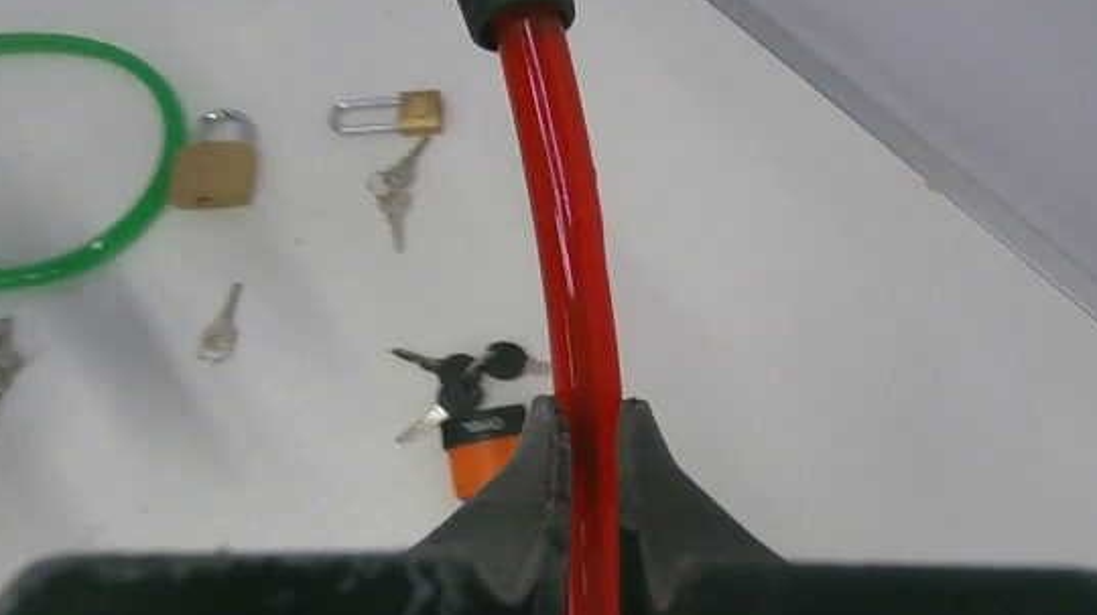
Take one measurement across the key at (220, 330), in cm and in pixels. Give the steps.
Real size ~ 4.8 cm
Endpoints: (213, 362), (232, 285)
Size in the image = sqrt((232 - 213)**2 + (362 - 285)**2) = 79 px
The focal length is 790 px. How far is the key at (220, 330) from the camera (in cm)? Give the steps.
Distance from the camera = focal length * real size / size in the image = 790 * 4.8 / 79 = 48.0 cm
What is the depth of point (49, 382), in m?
0.445
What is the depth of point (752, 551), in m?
0.081
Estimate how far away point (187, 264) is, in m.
0.476
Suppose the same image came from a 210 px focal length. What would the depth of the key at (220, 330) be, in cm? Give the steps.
Distance from the camera = focal length * real size / size in the image = 210 * 4.8 / 79 = 12.8 cm
